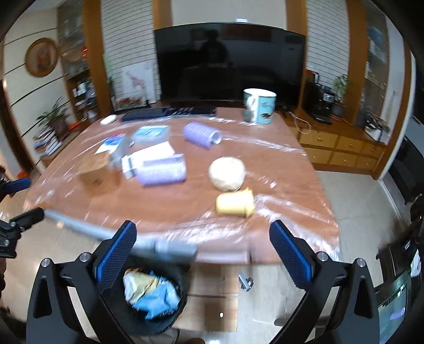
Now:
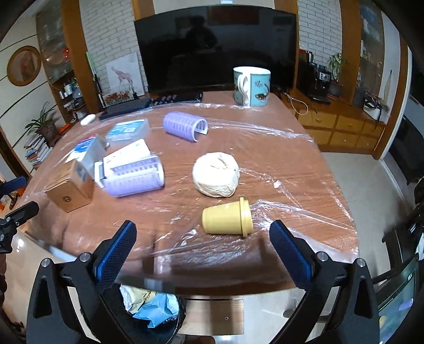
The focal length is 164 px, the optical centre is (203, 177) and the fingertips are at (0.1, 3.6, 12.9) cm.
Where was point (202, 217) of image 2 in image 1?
[217, 200]
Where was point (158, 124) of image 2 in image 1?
[178, 132]
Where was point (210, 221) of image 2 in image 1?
[222, 203]
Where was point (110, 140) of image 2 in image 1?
[135, 140]
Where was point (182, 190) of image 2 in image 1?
[200, 183]
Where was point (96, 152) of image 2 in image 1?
[124, 147]
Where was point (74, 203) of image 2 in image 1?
[103, 188]
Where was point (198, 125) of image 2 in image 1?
[213, 135]
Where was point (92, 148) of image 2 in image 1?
[121, 144]
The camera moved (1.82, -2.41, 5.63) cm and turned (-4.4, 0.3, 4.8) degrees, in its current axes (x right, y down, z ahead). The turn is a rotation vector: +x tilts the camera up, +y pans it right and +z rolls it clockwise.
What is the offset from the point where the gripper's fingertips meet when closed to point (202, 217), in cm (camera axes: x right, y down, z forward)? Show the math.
In image 1: (217, 200)
Lens distortion: small
Without the rotation = (217, 200) rotated by (4.4, -0.3, -4.8) degrees = (217, 186)
Shift in y = 186 − 217 = -31 px
Pixels from centre = 186 − 177 = 9 px
Depth = (focal length × move down − pixels from centre × move ahead) / shift = (164 × (-2.41) − 9 × 5.63) / (-31) = (-395.24 − 50.67) / (-31) = -445.91 / (-31) = 14.4 cm
Right of the camera = (x − centre x) × depth / focal length = (202 − 203) × 14.4 / 164 = -0.1 cm
Down from the camera = (y − centre y) × depth / focal length = (217 − 177) × 14.4 / 164 = 3.5 cm
From the fingertips = (right, down, depth) − fingertips = (-0.1, 3.5, 14.4) − (0.1, 3.6, 12.9) = (-0.2, -0.1, 1.5) cm
Between the fingers? maybe
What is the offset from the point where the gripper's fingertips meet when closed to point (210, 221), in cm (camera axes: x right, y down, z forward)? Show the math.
In image 1: (222, 203)
Lens distortion: small
Without the rotation = (222, 203) rotated by (4.4, -0.3, -4.8) degrees = (223, 189)
Shift in y = 189 − 221 = -32 px
Pixels from centre = 189 − 177 = 12 px
Depth = (focal length × move down − pixels from centre × move ahead) / shift = (164 × (-2.41) − 12 × 5.63) / (-32) = (-395.24 − 67.56) / (-32) = -462.8 / (-32) = 14.5 cm
Right of the camera = (x − centre x) × depth / focal length = (210 − 203) × 14.5 / 164 = 0.6 cm
Down from the camera = (y − centre y) × depth / focal length = (221 − 177) × 14.5 / 164 = 3.9 cm
From the fingertips = (right, down, depth) − fingertips = (0.6, 3.9, 14.5) − (0.1, 3.6, 12.9) = (0.5, 0.3, 1.6) cm
Between the fingers? maybe
